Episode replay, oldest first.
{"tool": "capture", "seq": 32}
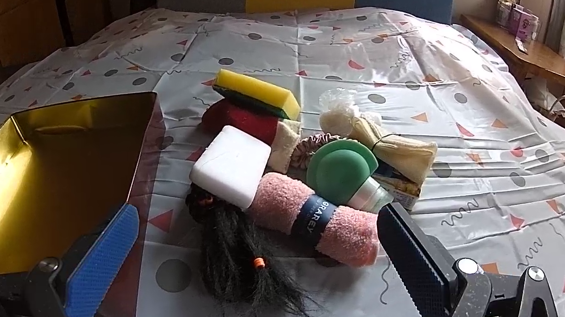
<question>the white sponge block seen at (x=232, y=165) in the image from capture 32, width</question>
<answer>roughly 5.6 centimeters</answer>
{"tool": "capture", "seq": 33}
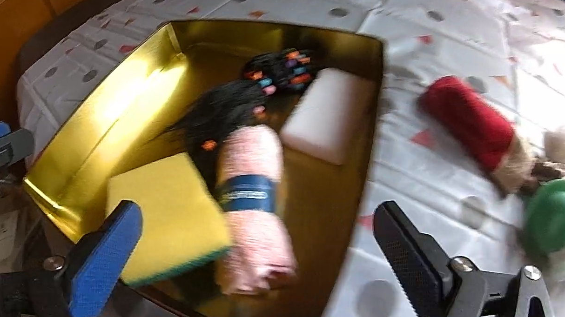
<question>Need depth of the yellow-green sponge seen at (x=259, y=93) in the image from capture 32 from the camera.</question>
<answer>roughly 33.5 centimeters</answer>
